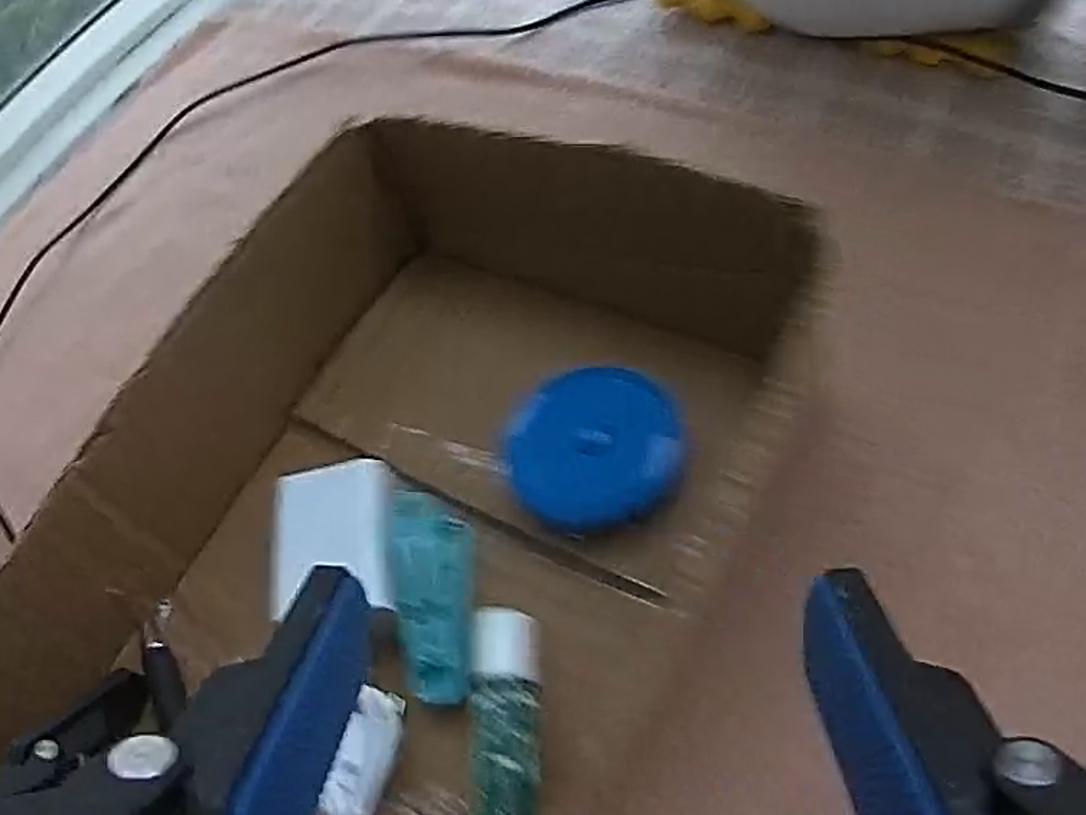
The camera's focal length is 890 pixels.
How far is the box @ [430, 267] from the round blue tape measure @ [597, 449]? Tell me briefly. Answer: That's roughly 11.2 cm.
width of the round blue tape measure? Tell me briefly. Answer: Maybe 4.9 cm.
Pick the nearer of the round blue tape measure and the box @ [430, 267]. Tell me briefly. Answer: The round blue tape measure is the nearer one.
